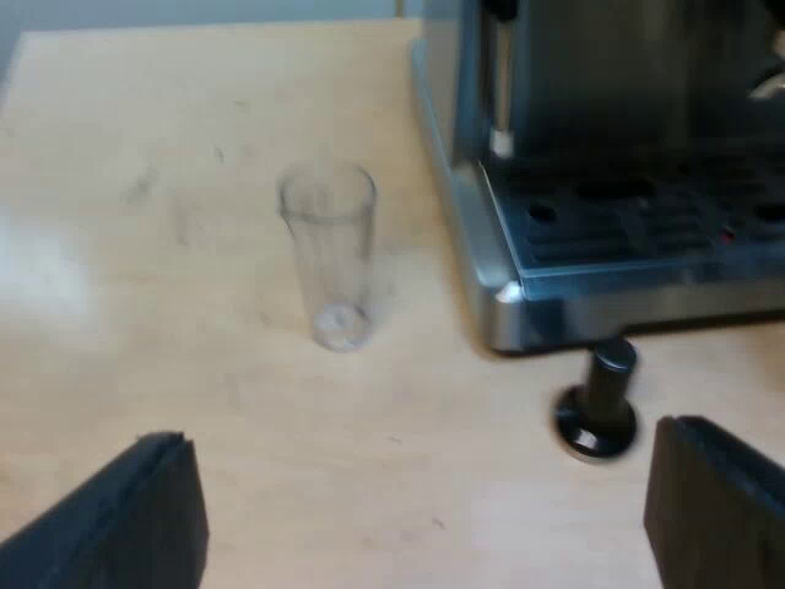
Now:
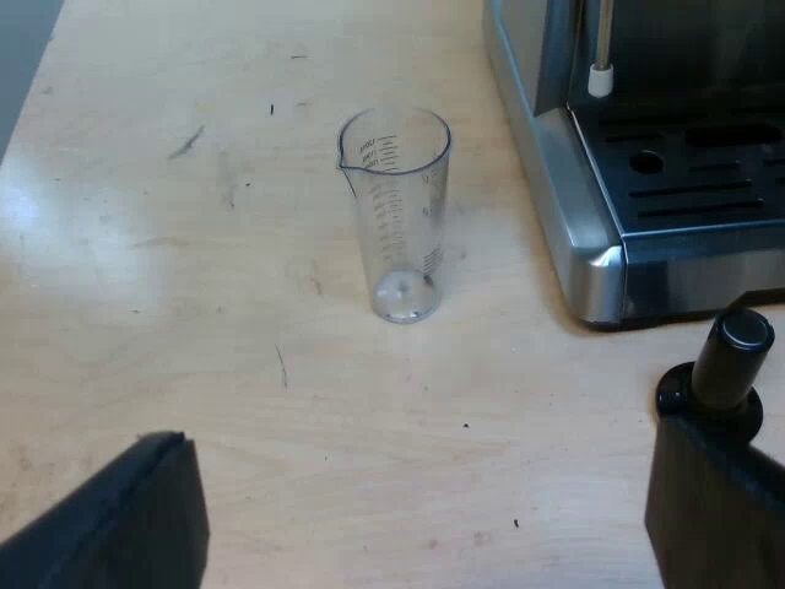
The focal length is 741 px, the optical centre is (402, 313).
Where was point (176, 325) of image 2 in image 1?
[135, 354]
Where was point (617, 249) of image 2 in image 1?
[517, 287]
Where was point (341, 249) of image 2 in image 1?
[284, 284]
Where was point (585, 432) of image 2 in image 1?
[494, 442]
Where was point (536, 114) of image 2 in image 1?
[452, 167]
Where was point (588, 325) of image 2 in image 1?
[497, 352]
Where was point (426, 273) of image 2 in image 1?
[360, 306]
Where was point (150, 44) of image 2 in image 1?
[102, 90]
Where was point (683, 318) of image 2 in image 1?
[574, 346]
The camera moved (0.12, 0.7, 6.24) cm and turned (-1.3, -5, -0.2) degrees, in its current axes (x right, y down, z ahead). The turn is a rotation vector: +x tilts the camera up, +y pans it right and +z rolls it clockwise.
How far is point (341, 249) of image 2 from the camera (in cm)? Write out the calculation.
In image 1: (284, 284)
Lens distortion: small
Corrected for the turn = (284, 284) rotated by (1.3, 5, 0.2) degrees = (350, 267)
Parallax in y = 267 - 249 = 18 px
Pixels from centre = 267 - 313 = -46 px
Depth = (focal length · move down - pixels from centre · move ahead) / parallax = (741 · 0.7 - (-46) · 6.24) / 18 = (518.7 - (-287.04)) / 18 = 805.74 / 18 = 44.8 cm
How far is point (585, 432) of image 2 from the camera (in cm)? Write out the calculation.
In image 1: (494, 442)
Lens distortion: small
Corrected for the turn = (494, 442) rotated by (1.3, 5, 0.2) degrees = (560, 427)
Parallax in x = 560 - 585 = -25 px
Pixels from centre = 560 - 402 = 158 px
Depth = (focal length · move right - pixels from centre · move ahead) / parallax = (741 · 0.12 - 158 · 6.24) / (-25) = (88.92 - 985.92) / (-25) = -897 / (-25) = 35.9 cm
